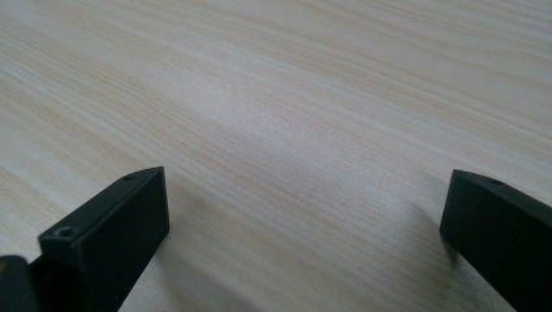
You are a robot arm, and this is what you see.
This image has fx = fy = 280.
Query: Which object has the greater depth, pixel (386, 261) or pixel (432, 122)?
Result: pixel (432, 122)
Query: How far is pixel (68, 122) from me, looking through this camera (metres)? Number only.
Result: 0.116
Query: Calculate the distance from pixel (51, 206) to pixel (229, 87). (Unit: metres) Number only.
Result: 0.081
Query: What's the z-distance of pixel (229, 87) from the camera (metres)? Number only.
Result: 0.125
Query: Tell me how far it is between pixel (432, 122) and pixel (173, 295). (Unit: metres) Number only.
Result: 0.117
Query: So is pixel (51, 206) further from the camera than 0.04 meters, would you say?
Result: Yes.
